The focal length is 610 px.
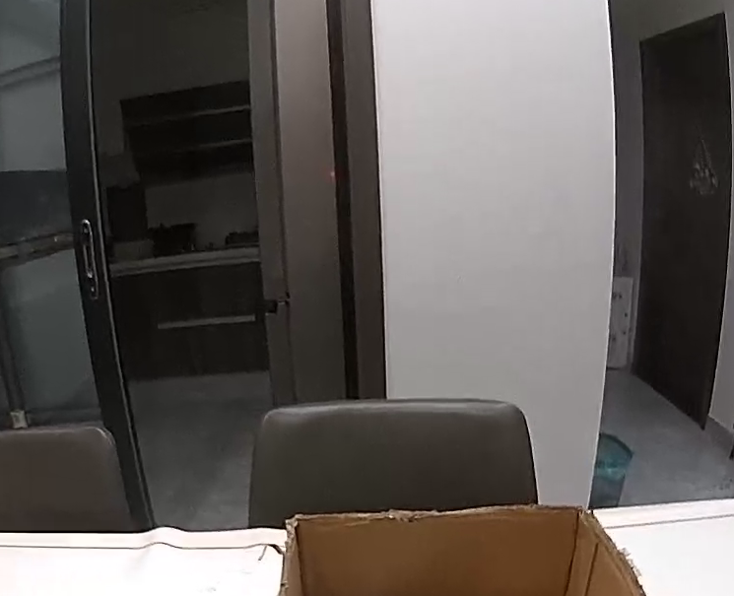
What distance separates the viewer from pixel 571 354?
4.986 feet

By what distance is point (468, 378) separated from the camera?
1524mm

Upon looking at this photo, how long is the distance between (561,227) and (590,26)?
545 mm

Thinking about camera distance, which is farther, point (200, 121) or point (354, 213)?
point (200, 121)

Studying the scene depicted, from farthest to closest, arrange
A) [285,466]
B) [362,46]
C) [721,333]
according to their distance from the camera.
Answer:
[721,333], [362,46], [285,466]

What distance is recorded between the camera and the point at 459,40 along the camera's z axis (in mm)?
1373

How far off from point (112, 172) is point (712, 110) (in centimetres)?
334.6

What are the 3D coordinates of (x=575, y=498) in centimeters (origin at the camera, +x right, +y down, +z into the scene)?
(60.9, 55.1, 159.9)

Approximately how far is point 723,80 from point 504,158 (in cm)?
188.8

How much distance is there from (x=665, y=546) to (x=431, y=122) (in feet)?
3.548

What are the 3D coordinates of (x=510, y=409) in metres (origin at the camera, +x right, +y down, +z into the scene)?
(0.193, 0.144, 0.786)

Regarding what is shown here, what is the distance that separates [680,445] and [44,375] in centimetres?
263.1

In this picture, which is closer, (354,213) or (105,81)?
(354,213)

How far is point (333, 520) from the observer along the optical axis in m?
0.431

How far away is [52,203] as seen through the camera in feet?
4.952

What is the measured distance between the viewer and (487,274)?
1.477 metres

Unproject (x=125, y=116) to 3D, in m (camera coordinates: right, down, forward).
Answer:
(-1.407, -1.169, 3.368)

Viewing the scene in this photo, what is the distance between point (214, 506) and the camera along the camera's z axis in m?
2.089

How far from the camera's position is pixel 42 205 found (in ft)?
4.946

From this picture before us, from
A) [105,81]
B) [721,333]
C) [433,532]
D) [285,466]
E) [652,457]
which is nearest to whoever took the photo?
[433,532]

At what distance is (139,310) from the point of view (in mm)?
3396

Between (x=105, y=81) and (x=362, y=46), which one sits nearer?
(x=362, y=46)

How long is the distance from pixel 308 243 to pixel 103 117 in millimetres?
2445
